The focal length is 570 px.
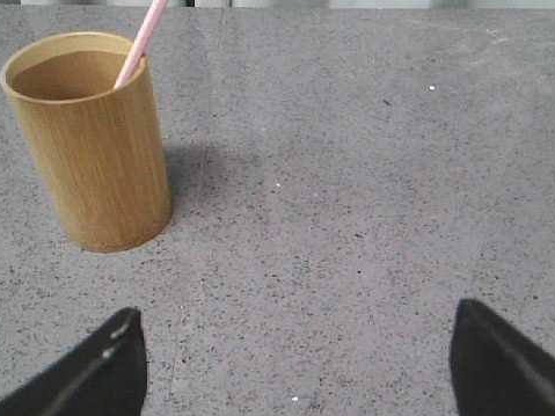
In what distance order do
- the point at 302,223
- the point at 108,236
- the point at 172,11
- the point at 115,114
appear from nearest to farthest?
the point at 115,114 → the point at 108,236 → the point at 302,223 → the point at 172,11

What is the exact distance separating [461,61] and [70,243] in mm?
422

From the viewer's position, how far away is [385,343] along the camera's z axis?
0.36 m

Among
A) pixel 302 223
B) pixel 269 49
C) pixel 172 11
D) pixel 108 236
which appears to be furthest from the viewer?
pixel 172 11

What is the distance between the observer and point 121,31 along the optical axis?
0.62 metres

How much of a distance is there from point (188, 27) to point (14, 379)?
0.42 metres

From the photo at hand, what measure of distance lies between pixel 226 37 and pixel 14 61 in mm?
309

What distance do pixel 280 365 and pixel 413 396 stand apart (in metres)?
0.08

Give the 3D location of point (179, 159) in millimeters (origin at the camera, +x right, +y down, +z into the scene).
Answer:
(-82, -41, 480)

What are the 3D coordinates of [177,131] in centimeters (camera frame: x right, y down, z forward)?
(-8.8, -6.8, 50.7)

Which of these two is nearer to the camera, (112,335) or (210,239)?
(112,335)

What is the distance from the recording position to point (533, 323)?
367 millimetres

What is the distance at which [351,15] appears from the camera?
65.7 cm

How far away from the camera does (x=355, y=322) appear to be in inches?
14.54

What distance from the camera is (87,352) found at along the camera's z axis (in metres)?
0.09

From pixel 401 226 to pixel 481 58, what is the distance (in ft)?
0.88

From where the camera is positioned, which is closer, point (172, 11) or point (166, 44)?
point (166, 44)

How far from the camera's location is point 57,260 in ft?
1.33

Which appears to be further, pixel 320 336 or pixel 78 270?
pixel 78 270

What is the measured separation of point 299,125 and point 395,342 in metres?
0.23

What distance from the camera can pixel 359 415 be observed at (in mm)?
327

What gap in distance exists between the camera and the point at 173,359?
0.35 meters

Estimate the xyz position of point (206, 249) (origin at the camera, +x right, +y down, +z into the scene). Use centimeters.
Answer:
(-5.1, 3.0, 41.2)
